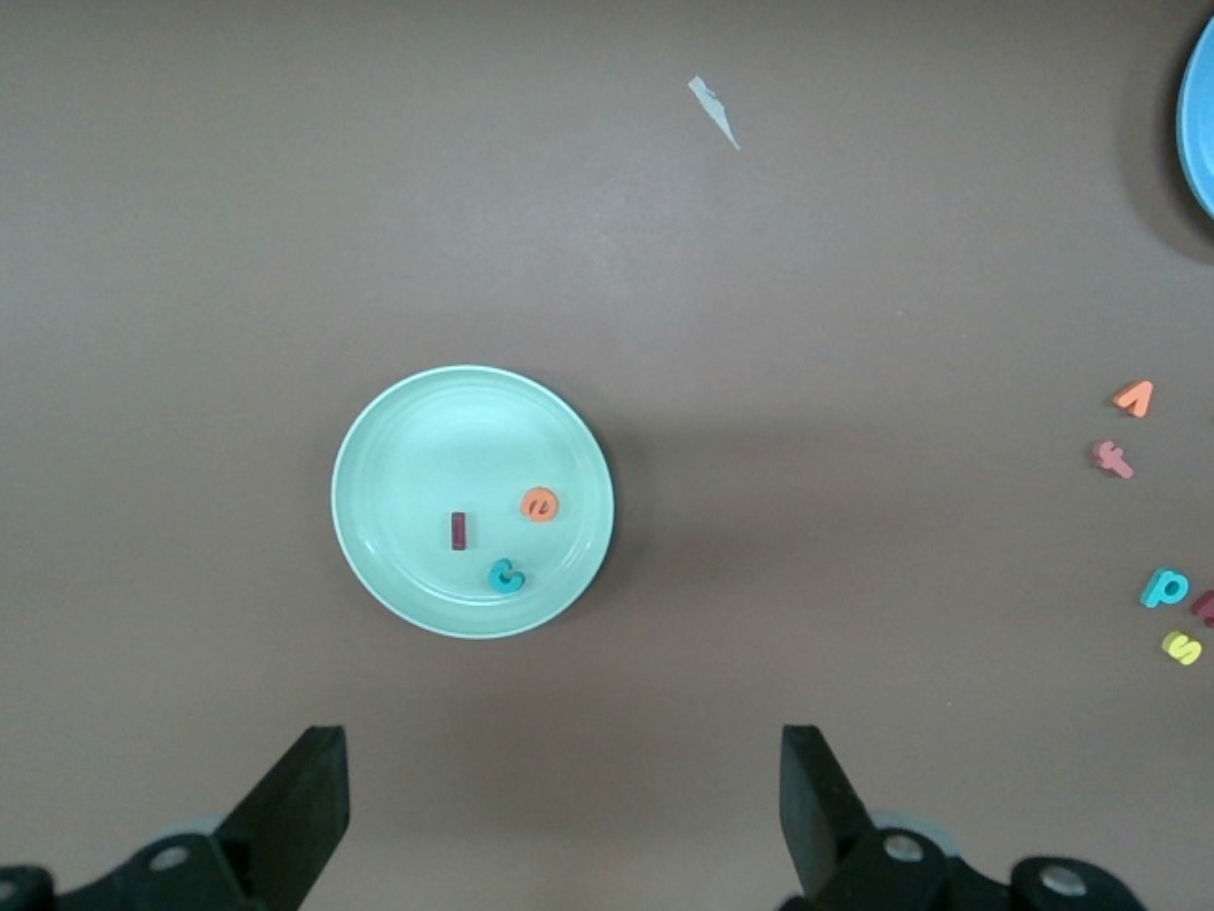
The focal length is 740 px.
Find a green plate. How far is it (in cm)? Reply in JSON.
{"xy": [461, 437], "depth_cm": 52.5}
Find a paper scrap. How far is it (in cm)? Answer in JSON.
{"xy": [710, 103], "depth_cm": 48.6}
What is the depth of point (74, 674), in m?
0.566
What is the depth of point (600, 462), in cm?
50.8
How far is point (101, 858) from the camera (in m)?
0.597
